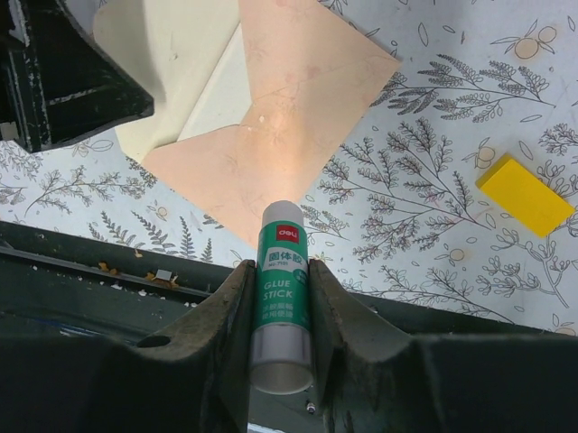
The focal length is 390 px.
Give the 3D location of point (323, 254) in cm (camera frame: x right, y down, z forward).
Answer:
(2.5, 2.8, 28.9)

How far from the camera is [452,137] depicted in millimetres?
240

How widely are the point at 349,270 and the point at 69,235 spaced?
250 mm

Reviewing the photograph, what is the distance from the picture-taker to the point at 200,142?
0.277 m

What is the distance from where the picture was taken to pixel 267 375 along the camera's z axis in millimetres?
111

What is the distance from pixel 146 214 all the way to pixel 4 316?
0.221m

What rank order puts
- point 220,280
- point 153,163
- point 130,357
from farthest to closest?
point 220,280 > point 153,163 > point 130,357

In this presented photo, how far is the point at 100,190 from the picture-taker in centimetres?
31.5

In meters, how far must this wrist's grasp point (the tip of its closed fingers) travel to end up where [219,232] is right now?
0.162

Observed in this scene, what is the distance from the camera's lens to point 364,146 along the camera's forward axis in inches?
10.00

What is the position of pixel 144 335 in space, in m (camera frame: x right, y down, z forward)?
(-0.134, 0.110, 0.359)

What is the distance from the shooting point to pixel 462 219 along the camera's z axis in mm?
257

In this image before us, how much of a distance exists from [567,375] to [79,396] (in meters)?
0.039

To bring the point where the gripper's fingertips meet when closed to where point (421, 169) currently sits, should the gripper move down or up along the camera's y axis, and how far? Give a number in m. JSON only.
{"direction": "up", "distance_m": 0.050}

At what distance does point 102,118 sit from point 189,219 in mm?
103

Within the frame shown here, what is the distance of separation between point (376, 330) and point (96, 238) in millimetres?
312

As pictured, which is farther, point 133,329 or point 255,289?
point 133,329

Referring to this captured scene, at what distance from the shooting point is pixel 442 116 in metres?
0.237

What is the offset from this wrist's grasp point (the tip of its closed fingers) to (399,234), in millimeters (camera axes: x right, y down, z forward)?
(79, -8, 121)

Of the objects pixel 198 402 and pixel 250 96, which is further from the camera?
pixel 250 96

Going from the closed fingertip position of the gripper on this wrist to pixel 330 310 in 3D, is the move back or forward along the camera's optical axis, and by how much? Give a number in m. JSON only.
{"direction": "back", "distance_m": 0.055}

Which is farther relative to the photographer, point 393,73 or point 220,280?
point 220,280

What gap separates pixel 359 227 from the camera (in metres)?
0.275

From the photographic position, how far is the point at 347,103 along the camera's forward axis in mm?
246

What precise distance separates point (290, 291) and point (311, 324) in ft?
0.039

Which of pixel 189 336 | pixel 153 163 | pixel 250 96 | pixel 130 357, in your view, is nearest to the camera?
pixel 130 357

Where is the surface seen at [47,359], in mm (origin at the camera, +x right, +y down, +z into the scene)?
(-20, 12, 32)
